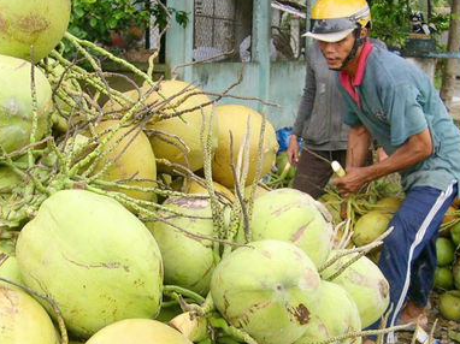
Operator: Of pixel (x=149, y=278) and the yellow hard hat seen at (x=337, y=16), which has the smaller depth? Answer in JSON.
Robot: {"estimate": "pixel (x=149, y=278)"}
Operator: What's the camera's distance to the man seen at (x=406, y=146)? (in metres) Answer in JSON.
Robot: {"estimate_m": 4.45}
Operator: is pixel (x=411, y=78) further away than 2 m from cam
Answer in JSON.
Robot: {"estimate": true}
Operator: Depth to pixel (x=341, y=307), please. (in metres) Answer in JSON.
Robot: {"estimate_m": 2.76}
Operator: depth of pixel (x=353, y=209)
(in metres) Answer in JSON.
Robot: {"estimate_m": 5.19}
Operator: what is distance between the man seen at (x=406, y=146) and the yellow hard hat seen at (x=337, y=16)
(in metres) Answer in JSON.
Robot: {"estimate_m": 0.58}
